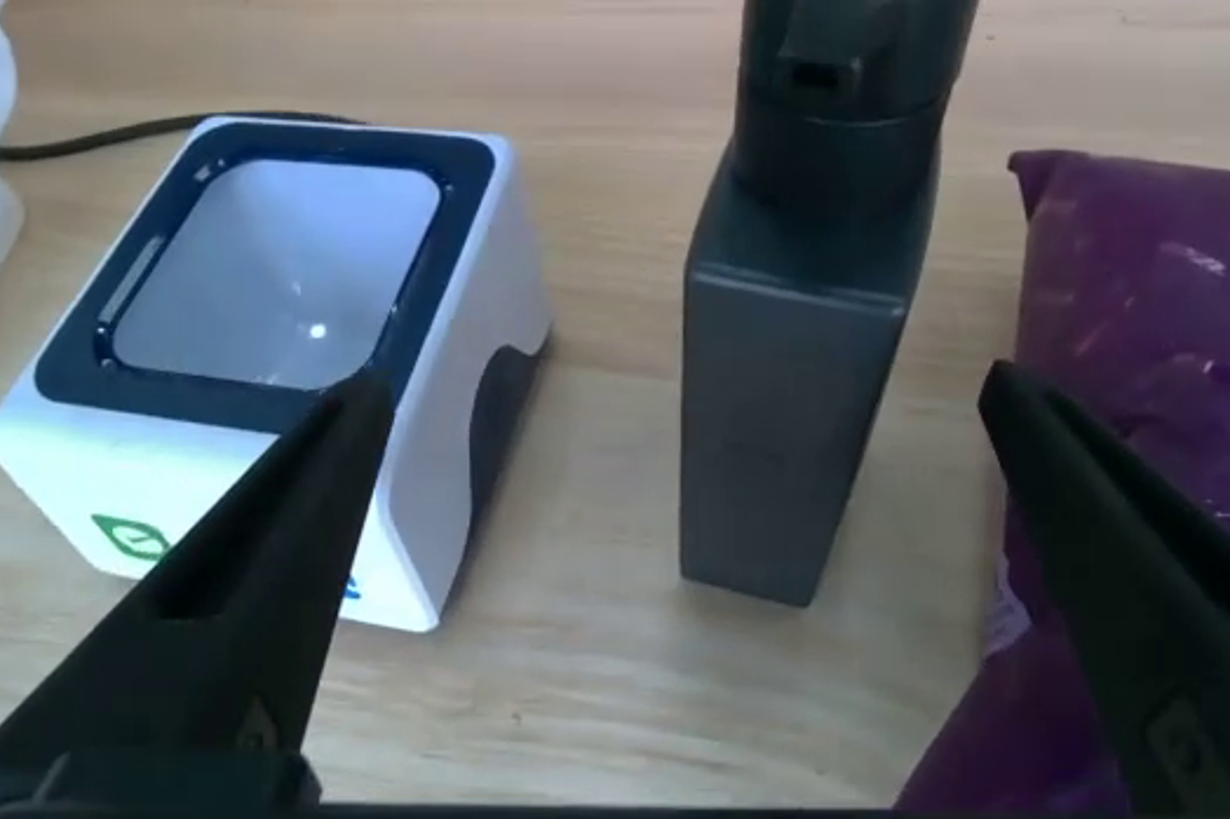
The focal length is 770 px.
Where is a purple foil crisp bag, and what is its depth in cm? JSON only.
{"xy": [1205, 301], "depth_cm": 16.3}
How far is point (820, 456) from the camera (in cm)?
13.8
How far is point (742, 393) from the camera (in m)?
0.13
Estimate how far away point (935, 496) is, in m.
0.21
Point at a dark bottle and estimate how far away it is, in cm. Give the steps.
Pixel: (813, 226)
Opposite edges: (687, 258), (907, 308)
Size in the image = √((907 - 687)² + (308 - 258)²) = 226 px
Real size ≈ 3.3 cm
Distance from the camera = focal length × real size / size in the image = 770 × 3.3 / 226 = 11.2 cm
